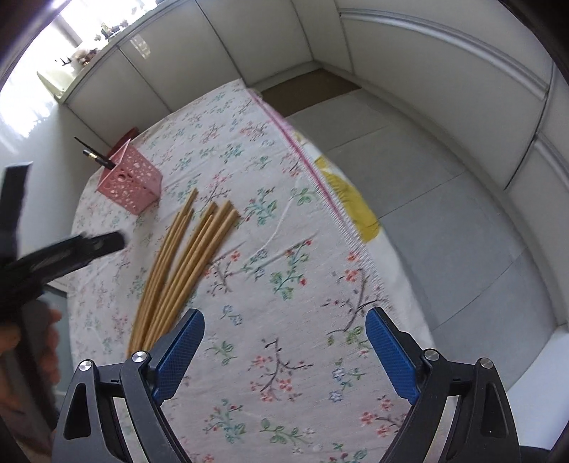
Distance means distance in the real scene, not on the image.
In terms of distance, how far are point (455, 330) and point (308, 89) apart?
3.627 ft

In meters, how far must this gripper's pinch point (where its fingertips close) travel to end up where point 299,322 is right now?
0.040

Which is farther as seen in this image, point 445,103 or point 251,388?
point 445,103

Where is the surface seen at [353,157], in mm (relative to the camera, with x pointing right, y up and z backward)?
(205, 282, -601)

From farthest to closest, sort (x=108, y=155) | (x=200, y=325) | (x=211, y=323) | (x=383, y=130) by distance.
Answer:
(x=108, y=155) > (x=383, y=130) > (x=211, y=323) > (x=200, y=325)

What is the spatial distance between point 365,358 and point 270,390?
0.255 feet

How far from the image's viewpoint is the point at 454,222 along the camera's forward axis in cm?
43.0

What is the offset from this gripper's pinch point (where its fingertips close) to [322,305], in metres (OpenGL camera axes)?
(0.027, -0.005, -0.033)

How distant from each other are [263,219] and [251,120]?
19.8 cm

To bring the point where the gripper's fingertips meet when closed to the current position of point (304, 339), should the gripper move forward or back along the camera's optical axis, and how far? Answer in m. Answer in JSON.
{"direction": "forward", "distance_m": 0.028}

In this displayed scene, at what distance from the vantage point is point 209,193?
26.3 cm

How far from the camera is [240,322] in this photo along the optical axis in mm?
181

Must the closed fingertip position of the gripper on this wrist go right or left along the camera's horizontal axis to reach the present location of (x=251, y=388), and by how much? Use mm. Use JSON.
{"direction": "left", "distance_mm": 29}

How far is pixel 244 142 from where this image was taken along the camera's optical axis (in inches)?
11.23

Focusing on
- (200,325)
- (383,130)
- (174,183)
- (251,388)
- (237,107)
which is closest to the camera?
(200,325)

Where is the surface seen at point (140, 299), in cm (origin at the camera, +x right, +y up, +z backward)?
(-19.2, -6.5, -23.9)

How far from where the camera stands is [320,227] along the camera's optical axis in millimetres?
186

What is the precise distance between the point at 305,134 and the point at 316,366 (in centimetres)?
75.3

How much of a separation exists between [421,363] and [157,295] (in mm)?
262

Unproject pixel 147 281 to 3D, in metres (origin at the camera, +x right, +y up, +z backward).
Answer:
(-0.178, -0.040, -0.239)

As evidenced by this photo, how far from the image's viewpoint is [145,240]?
11.11 inches

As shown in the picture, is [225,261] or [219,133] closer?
[225,261]

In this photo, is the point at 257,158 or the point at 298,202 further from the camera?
the point at 257,158

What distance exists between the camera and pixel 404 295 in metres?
0.144

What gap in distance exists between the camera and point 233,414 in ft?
0.484

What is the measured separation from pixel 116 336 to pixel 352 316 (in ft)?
1.036

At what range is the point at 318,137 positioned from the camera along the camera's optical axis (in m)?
0.681
